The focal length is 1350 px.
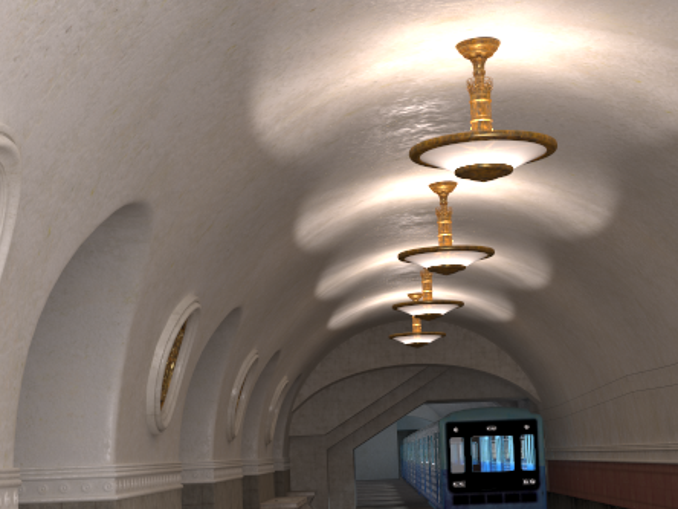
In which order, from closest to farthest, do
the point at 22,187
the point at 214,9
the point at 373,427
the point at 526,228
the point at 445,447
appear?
the point at 22,187 < the point at 214,9 < the point at 526,228 < the point at 445,447 < the point at 373,427

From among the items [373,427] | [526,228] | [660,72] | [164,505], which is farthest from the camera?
[373,427]

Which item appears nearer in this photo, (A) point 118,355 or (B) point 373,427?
(A) point 118,355

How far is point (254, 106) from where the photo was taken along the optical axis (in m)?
8.91

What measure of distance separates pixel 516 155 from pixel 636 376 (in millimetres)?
9633

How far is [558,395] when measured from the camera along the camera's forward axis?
2545 cm

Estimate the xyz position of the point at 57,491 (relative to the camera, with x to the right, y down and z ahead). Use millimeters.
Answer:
(-2045, 1716, 9718)

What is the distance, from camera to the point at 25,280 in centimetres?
684

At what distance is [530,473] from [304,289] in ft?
38.4

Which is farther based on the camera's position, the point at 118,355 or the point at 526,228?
the point at 526,228

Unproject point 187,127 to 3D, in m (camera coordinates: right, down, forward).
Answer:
(-0.91, -0.76, 8.21)

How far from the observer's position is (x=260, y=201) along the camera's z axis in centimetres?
1142

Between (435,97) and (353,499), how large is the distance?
20.7 metres

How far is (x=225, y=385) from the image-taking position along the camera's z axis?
1602 centimetres

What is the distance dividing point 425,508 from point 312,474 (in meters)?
2.61

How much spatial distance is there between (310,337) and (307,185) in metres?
11.0

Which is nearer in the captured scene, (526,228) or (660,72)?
(660,72)

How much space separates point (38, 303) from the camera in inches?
283

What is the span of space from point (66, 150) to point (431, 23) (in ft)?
10.2

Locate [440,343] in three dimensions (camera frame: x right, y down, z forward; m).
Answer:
(2.13, 1.86, 28.34)

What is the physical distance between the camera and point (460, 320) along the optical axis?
27264mm

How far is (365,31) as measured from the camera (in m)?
8.65

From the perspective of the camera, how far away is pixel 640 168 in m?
11.7
